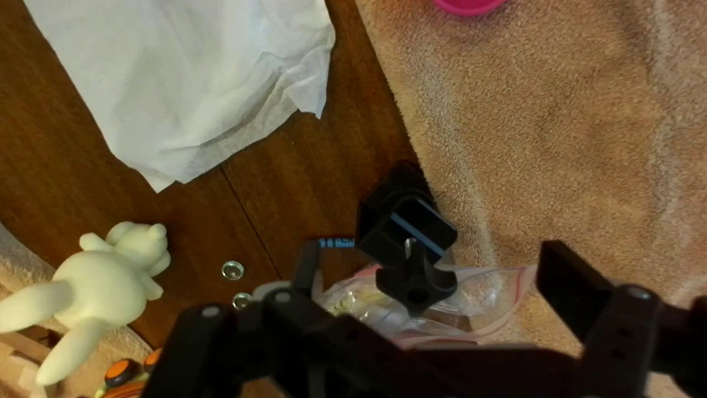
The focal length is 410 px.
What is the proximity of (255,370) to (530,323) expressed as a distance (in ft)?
1.078

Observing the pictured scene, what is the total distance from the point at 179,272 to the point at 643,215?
1.278 ft

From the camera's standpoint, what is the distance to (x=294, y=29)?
0.255 m

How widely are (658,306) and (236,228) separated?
29.6 cm

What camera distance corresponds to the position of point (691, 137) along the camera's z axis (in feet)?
0.946

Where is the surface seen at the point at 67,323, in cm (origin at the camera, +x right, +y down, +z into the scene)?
(-18.4, 7.7, 25.9)

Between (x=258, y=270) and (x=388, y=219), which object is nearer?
(x=388, y=219)

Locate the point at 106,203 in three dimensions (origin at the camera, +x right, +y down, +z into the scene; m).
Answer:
(-0.207, 0.001, 0.335)

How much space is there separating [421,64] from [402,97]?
0.025m

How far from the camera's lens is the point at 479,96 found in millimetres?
283

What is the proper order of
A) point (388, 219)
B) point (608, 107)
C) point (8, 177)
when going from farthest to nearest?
point (8, 177) → point (608, 107) → point (388, 219)

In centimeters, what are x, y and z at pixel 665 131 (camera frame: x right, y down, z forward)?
(21.9, -5.0, 28.7)

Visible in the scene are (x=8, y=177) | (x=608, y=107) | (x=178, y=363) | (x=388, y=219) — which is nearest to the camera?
(x=178, y=363)

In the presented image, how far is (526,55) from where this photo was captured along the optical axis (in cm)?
27.0

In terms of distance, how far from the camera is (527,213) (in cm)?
32.2

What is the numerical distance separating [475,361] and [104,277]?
26.8 centimetres

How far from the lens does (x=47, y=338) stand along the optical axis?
14.83 inches

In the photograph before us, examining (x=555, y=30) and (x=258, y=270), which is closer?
(x=555, y=30)

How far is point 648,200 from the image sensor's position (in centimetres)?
31.2

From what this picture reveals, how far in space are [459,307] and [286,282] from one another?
0.150m

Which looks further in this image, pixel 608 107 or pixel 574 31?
pixel 608 107

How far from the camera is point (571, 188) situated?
1.021 feet

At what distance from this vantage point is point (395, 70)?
0.276 metres
